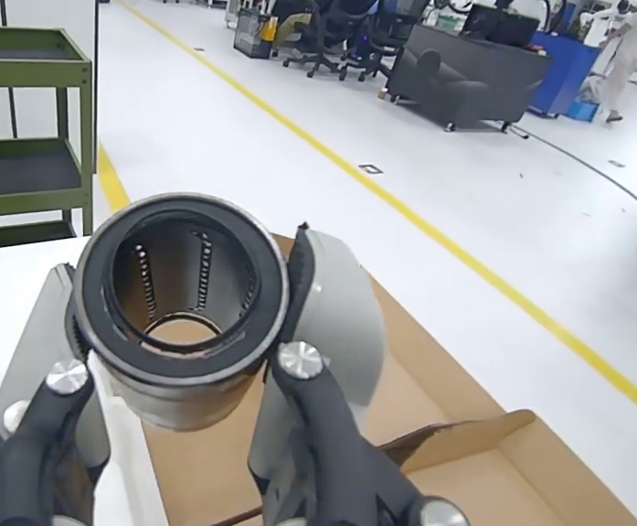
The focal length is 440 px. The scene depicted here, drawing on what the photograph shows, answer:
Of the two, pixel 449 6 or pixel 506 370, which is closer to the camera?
pixel 506 370

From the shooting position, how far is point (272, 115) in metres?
3.012

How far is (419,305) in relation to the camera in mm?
1739

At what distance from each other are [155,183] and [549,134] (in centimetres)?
340.4

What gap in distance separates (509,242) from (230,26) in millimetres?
4120

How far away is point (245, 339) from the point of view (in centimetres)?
10.1

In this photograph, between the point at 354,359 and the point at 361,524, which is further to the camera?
the point at 354,359

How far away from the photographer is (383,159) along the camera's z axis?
279.7cm

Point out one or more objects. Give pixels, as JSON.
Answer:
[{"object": "hollow metal cylinder", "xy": [182, 299]}]

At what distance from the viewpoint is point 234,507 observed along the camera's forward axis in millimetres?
359

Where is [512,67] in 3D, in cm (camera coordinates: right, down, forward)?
(133.8, -138.5, 342.7)

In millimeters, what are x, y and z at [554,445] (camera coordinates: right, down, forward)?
(262, 205, 558)

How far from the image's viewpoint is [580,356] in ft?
5.800

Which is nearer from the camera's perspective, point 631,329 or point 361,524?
point 361,524

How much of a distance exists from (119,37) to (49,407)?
15.353 feet

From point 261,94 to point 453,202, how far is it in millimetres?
1680

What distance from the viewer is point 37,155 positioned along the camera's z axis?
1133mm

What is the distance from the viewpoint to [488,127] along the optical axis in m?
3.845
